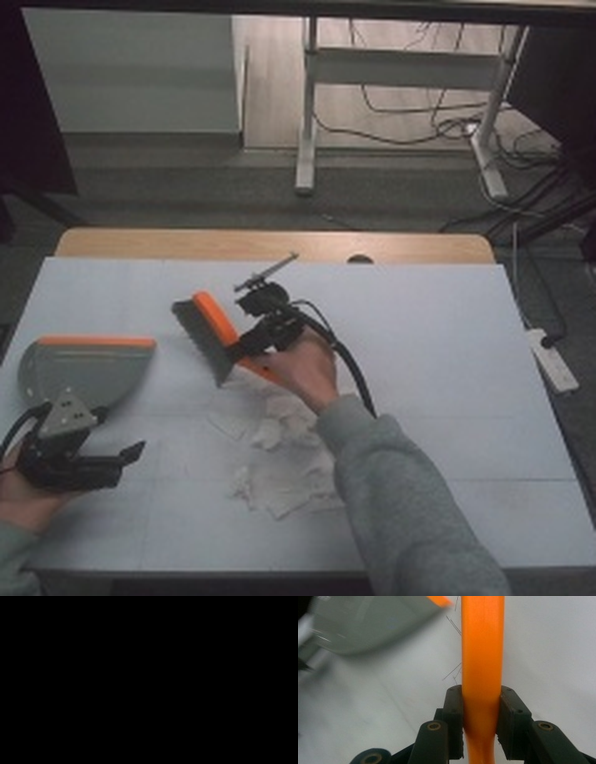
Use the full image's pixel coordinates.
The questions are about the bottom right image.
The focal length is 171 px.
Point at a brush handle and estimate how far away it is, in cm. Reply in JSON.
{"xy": [482, 655], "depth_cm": 8.6}
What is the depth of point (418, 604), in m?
0.212
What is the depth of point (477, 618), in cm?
8.2
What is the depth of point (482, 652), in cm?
8.6
